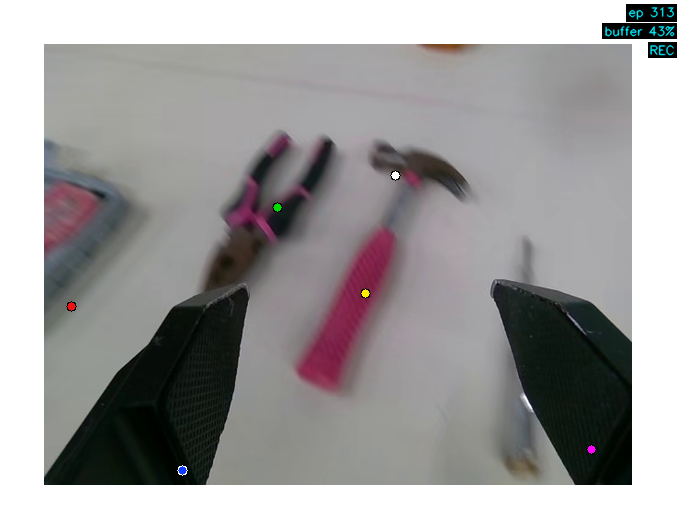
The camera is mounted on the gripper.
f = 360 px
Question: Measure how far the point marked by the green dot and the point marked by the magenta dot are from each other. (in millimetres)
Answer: ~203 mm.

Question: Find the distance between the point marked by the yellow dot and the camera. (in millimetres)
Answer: ~192 mm.

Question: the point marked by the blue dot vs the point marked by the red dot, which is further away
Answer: The point marked by the red dot.

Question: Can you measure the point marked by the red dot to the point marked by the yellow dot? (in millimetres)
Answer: ~180 mm.

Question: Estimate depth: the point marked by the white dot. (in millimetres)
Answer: ~242 mm.

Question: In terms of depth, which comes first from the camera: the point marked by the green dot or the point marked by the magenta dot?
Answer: The point marked by the magenta dot.

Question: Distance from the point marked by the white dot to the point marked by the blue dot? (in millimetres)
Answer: ~214 mm.

